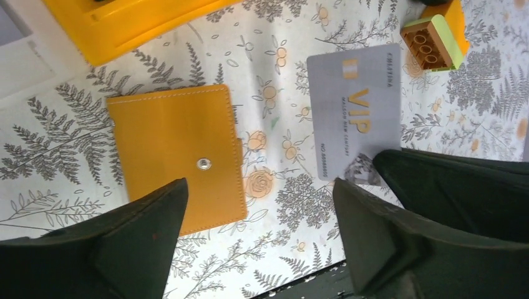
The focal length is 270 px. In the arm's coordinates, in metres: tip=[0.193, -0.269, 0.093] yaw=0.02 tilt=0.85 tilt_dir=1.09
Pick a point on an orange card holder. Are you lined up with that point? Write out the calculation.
Orange card holder: pixel (177, 141)
Where the gripper would land, going straight down: (220, 164)
Gap right in the picture ≈ -0.032 m
Gap up in the picture ≈ 0.020 m
Picture right, in the arm's axes = (cos(yaw), sin(yaw)) = (cos(0.02), sin(0.02)) = (1.000, 0.020)
Picture up, in the arm's axes = (-sin(yaw), cos(yaw)) = (-0.020, 1.000)
Move = gap right × picture right + gap up × picture up = -0.032 × (1.000, 0.020) + 0.020 × (-0.020, 1.000) = (-0.032, 0.019) m
New position = tip + move = (0.193, -0.269) + (-0.032, 0.019) = (0.161, -0.250) m
Length of the move = √((-0.032)² + 0.019²) = 0.037 m
Lined up (within 0.02 m)? 0.037 ≥ 0.02, so no
